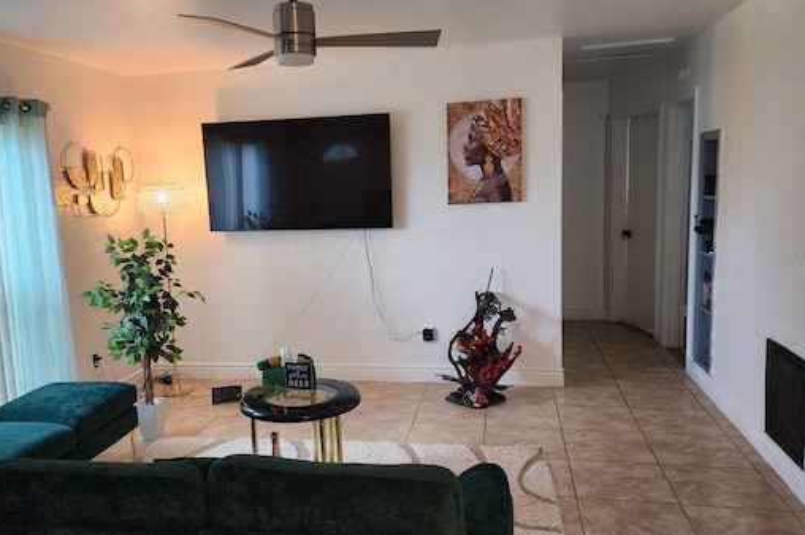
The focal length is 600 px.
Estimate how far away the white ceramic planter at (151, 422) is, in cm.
379.5
